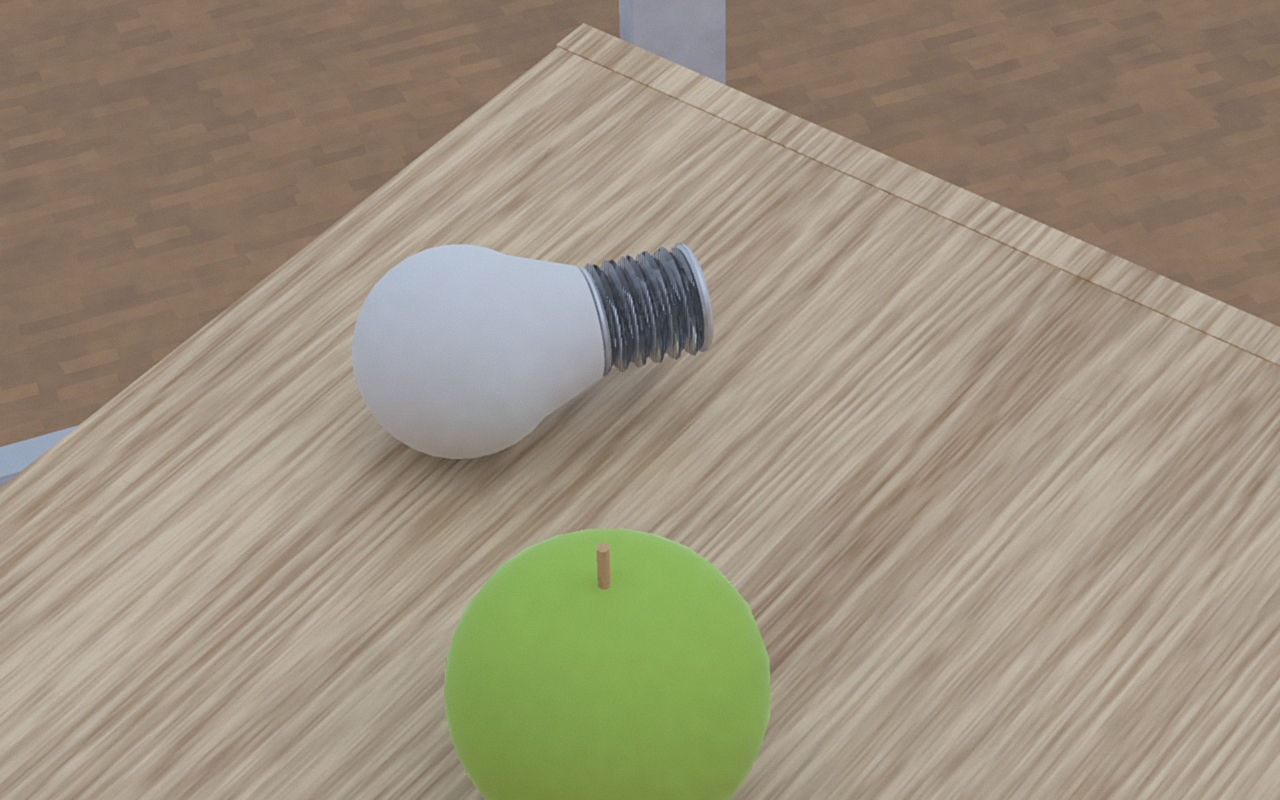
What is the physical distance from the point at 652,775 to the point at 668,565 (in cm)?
4.1

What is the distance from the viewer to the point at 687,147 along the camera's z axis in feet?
2.590

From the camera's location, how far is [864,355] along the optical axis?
731 millimetres

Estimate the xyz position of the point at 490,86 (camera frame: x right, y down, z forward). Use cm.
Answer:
(-15.3, -32.2, 323.5)

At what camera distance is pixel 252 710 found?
2.146 ft

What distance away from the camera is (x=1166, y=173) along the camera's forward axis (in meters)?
3.114

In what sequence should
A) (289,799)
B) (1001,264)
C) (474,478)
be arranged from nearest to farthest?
(289,799)
(474,478)
(1001,264)

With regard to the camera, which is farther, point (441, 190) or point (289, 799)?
point (441, 190)

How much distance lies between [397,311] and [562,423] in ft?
0.182

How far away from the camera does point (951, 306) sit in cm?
74.4

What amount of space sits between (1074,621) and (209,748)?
0.602 feet

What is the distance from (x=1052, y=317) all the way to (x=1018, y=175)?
2.400m

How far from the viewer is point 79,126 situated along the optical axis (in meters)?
3.197

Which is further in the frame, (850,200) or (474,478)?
(850,200)

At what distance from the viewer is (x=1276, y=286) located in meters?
2.987

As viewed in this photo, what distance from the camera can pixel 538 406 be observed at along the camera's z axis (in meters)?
0.689

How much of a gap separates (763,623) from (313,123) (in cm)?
257.1

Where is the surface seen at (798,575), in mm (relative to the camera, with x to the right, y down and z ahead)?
(34, 38, 680)

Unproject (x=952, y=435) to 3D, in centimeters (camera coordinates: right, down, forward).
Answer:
(7.1, 0.8, 71.1)

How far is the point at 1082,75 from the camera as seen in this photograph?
323.3 centimetres

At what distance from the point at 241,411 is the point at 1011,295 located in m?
0.183

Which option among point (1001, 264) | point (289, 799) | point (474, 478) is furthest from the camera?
point (1001, 264)
